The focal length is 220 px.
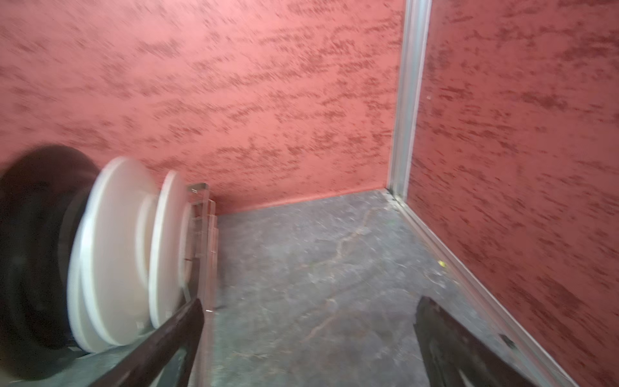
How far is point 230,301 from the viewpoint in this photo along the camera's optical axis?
316 mm

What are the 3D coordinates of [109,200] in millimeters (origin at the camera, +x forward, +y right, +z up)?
(203, -183, -11)

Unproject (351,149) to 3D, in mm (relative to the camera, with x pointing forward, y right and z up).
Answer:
(513, 108, 86)

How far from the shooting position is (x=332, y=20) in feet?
1.30

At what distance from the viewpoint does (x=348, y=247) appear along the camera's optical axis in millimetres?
381

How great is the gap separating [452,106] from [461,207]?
16.2cm

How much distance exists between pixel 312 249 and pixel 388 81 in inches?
14.21

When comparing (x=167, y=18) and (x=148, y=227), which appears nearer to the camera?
(x=148, y=227)

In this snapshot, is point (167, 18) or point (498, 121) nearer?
point (498, 121)

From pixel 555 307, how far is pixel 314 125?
0.44 m

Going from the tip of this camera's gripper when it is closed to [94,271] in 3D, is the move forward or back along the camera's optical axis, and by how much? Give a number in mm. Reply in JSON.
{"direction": "forward", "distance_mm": 86}

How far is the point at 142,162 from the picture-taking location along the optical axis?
456 mm

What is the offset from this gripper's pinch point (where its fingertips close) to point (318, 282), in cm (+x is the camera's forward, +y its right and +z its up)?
(23.6, 2.1, -8.3)

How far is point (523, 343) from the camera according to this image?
274 mm

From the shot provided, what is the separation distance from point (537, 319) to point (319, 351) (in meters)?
0.28

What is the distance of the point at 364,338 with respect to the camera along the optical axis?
0.848 feet

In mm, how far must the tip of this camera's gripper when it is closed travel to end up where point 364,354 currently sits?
206

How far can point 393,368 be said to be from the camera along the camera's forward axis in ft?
0.76

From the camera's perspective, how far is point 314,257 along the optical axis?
370 millimetres

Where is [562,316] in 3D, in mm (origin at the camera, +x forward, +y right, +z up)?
(249, 295, -138)

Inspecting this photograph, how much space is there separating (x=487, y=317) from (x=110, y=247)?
0.41m

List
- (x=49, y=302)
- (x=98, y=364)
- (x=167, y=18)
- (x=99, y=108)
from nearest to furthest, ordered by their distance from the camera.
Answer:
(x=49, y=302) → (x=98, y=364) → (x=167, y=18) → (x=99, y=108)

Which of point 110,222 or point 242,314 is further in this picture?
point 242,314

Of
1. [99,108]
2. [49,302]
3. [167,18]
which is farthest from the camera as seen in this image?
[99,108]

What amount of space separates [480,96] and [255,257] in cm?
42.1

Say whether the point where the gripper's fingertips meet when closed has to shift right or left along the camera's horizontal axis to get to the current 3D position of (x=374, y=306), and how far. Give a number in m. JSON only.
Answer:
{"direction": "right", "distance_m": 0.092}

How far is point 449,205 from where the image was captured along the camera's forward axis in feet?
1.33
